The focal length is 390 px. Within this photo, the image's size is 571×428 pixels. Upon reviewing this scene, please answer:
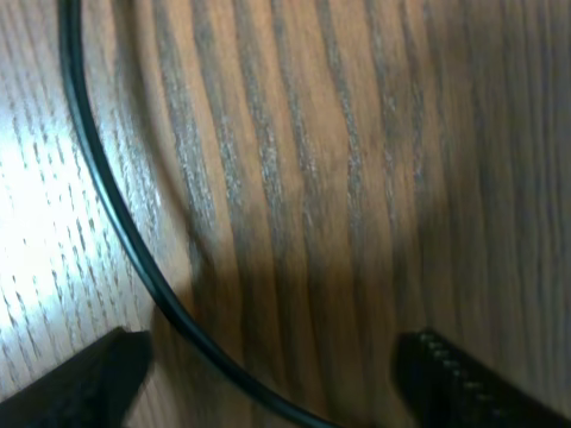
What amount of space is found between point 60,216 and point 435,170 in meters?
0.10

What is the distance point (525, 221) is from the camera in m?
0.12

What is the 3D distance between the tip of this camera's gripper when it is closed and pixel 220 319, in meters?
0.02

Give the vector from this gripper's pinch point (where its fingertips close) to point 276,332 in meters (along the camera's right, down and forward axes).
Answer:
(0.001, 0.000, 0.016)

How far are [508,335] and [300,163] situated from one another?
0.08 metres

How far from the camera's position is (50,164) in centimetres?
9.7

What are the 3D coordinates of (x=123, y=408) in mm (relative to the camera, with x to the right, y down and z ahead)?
(-38, 46, 89)

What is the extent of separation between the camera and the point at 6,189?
96 millimetres

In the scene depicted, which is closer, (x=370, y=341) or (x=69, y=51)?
(x=69, y=51)

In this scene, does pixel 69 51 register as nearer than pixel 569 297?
Yes

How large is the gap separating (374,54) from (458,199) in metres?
0.05

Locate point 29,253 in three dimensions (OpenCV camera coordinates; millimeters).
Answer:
(-68, 11, 99)

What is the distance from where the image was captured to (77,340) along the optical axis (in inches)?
4.10

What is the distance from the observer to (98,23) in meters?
0.09

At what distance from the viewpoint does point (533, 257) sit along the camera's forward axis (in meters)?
0.12

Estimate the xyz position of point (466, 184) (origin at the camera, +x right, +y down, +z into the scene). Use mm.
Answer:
(51, -8, 111)

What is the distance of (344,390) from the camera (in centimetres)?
11.6

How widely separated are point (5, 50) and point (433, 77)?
110mm

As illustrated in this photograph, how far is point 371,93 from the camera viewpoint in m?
0.10

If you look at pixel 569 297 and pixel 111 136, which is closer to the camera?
pixel 111 136

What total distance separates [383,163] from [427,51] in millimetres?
32

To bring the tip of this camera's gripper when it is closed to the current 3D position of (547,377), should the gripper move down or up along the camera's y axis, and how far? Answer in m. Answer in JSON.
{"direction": "down", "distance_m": 0.018}

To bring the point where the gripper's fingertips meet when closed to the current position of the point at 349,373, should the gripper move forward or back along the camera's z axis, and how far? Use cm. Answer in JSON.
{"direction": "forward", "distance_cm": 2.0}

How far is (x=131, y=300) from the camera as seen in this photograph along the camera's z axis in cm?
10.4

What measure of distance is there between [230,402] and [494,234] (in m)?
0.09
